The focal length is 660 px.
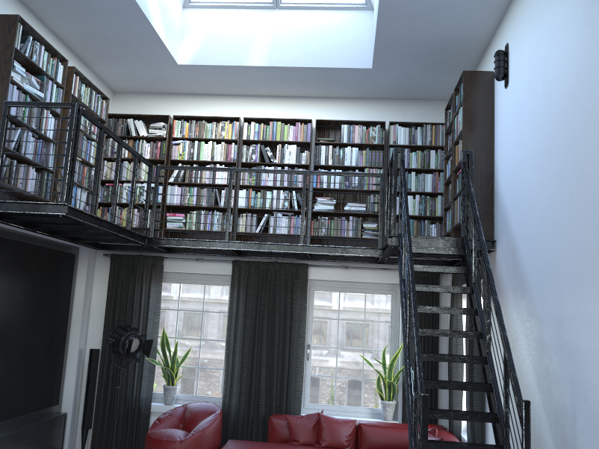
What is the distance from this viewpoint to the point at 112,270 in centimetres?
823

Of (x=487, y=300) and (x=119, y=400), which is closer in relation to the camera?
(x=487, y=300)

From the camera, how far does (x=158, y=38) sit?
682cm

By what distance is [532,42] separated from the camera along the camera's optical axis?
495 centimetres

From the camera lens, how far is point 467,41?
257 inches

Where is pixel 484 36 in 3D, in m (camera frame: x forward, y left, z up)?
(6.40, -1.79, 1.83)

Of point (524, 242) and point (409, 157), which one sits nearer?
point (524, 242)

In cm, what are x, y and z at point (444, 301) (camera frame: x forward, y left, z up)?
(798, -173, -92)

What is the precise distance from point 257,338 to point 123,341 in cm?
157

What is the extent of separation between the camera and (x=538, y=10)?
189 inches

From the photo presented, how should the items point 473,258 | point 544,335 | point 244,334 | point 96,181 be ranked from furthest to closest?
point 244,334, point 96,181, point 473,258, point 544,335

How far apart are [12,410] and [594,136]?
19.4 ft

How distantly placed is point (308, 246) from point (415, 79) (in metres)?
2.33

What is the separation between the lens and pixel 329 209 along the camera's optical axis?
26.1 ft

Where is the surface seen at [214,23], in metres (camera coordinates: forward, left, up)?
(7.57, 0.98, 2.34)

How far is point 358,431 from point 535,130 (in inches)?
164

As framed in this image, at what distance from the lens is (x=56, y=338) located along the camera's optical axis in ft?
24.9

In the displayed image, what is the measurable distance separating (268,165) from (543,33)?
412 cm

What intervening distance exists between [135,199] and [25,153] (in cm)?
235

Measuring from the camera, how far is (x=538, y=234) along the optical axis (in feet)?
15.3

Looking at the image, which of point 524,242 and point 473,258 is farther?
point 473,258

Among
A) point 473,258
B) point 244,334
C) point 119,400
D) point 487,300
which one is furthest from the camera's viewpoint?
point 244,334

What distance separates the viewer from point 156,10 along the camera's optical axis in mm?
6622
